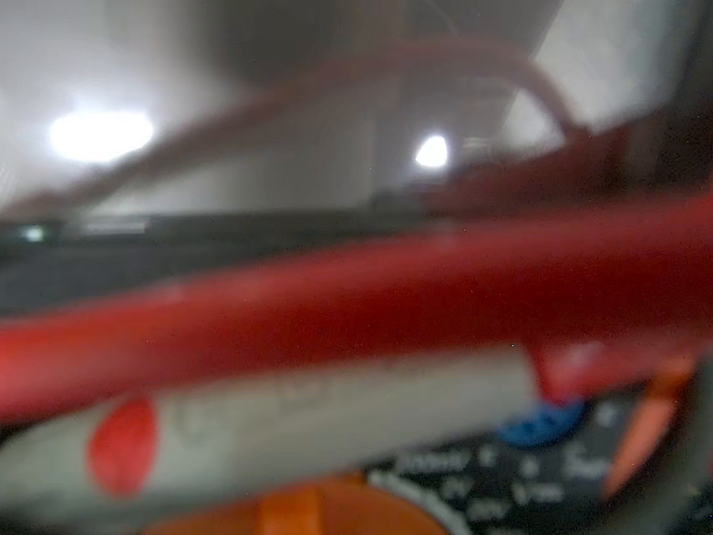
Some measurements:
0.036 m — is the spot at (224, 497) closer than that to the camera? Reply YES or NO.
NO
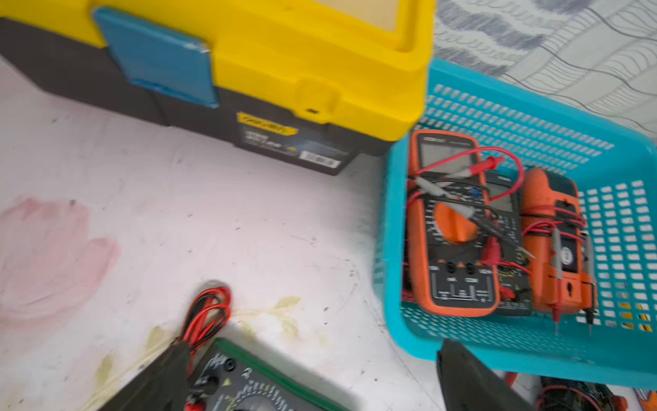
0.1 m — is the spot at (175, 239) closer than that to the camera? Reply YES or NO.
NO
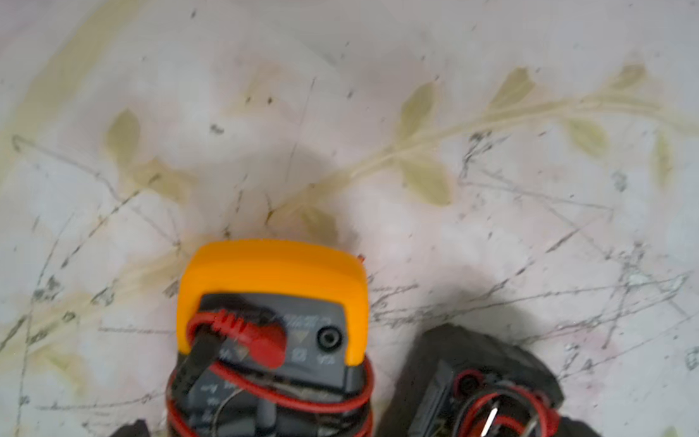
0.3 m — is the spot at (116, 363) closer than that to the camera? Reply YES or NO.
YES
